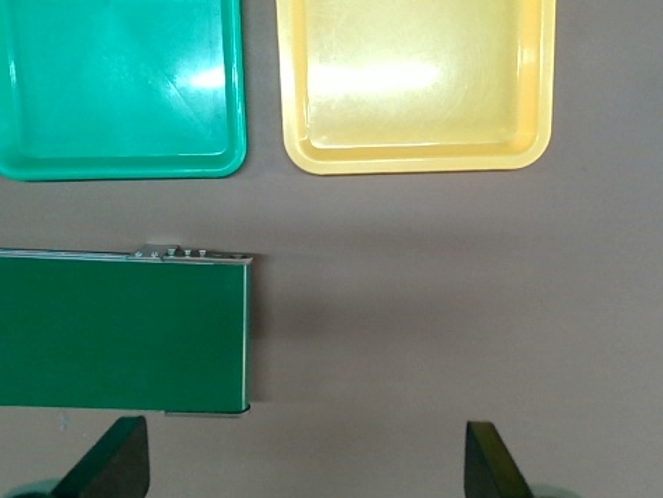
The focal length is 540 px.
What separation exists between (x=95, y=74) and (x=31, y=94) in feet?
0.22

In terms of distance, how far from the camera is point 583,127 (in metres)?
0.55

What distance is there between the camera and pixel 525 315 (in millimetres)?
588

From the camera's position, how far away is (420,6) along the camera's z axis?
526mm

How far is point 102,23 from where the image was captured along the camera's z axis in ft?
1.73

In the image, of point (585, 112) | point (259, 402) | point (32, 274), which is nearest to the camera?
point (32, 274)

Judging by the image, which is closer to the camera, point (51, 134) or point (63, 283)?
point (63, 283)

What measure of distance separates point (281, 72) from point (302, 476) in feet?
1.46

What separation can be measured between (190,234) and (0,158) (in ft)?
0.64

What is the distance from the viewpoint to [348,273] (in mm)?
578

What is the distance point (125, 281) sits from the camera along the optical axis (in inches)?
20.06

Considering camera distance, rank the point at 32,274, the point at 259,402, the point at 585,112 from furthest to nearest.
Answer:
the point at 259,402 → the point at 585,112 → the point at 32,274

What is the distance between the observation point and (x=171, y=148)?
553mm

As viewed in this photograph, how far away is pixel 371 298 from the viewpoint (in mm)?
583

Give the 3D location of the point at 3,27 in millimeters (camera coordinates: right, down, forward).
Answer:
(-318, -215, 526)

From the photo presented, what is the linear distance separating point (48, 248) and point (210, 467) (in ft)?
0.99

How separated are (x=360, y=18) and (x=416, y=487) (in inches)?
20.44

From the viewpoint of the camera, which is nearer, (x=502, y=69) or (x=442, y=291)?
(x=502, y=69)

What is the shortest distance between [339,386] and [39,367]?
0.986 ft

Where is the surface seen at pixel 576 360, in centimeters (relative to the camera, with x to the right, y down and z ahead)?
(27.5, 12.5, 59.8)

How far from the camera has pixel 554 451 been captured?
2.035 feet

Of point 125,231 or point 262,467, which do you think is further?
point 262,467

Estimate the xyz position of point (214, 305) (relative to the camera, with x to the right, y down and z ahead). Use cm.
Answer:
(-11.0, 5.3, 51.7)
